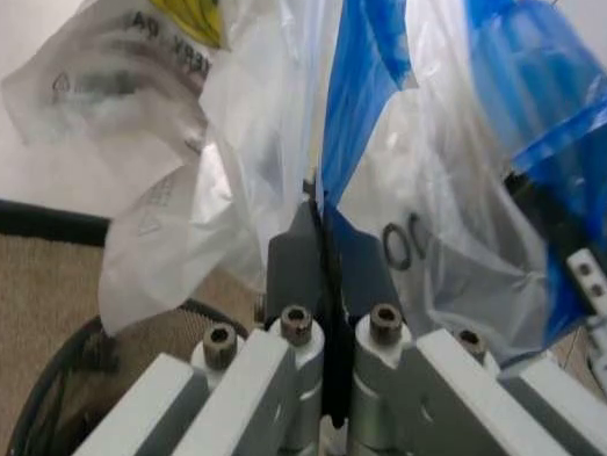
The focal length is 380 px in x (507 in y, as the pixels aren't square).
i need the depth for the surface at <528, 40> 22.4 cm
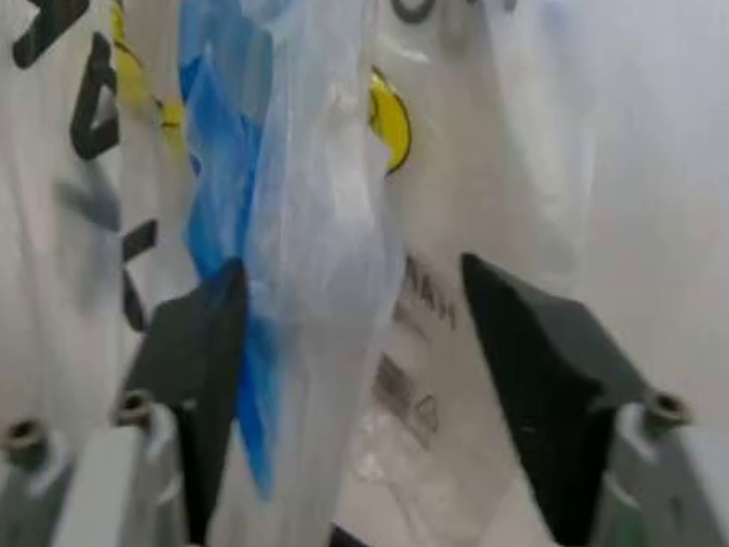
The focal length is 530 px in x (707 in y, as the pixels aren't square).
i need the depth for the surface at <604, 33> 28.2 cm
